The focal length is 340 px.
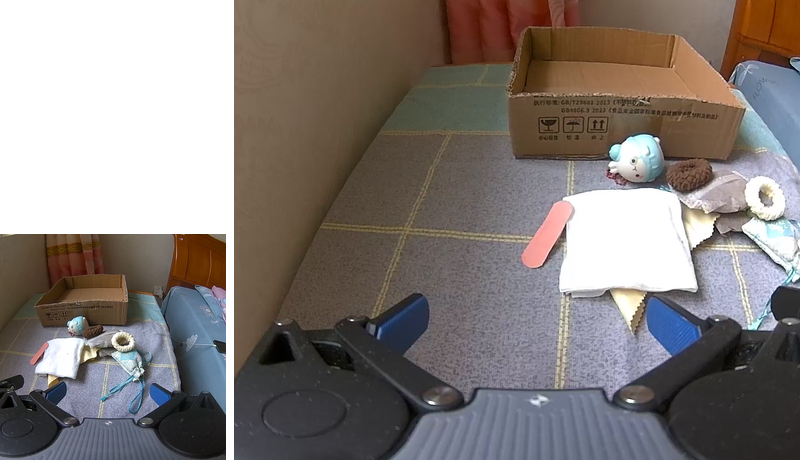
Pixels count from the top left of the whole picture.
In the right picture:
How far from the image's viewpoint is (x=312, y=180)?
1.015ft

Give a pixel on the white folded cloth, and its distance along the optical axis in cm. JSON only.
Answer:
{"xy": [626, 242], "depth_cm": 24.7}

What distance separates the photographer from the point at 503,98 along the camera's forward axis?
0.437m

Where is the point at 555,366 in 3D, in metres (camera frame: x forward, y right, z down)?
(0.213, 0.025, 0.092)

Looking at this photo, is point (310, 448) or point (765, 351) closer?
point (310, 448)

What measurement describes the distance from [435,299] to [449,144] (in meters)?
0.197

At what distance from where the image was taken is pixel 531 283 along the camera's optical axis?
0.256 meters

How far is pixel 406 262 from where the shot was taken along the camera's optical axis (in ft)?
0.908

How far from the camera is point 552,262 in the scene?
10.56 inches

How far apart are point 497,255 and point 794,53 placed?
4.155 ft

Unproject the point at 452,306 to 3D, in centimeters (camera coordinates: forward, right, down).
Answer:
(24.8, -4.9, 5.8)

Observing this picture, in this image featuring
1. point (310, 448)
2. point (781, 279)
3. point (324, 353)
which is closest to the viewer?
point (310, 448)

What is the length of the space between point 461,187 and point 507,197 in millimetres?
49

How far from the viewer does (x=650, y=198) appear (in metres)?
0.268

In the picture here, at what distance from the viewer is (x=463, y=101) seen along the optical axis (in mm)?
440

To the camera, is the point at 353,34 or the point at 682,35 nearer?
the point at 353,34

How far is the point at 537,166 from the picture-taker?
1.117 feet

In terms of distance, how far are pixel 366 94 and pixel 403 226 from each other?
0.757 ft
